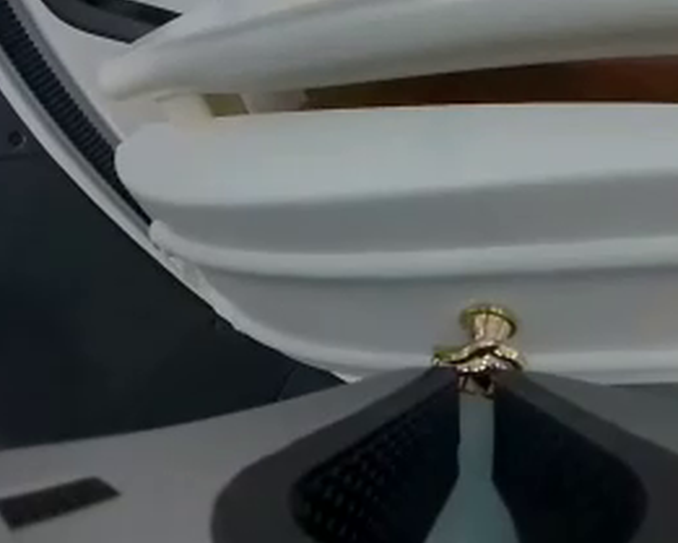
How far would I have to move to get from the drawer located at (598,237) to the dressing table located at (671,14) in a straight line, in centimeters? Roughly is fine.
Around 7 centimeters.

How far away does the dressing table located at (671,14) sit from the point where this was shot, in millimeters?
Around 62 millimeters.

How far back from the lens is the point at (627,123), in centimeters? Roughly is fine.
Around 8 centimeters.

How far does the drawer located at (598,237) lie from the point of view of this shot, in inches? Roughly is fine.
Around 4 inches.

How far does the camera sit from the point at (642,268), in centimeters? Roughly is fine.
Around 9 centimeters.

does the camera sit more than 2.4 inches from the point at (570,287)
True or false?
True.

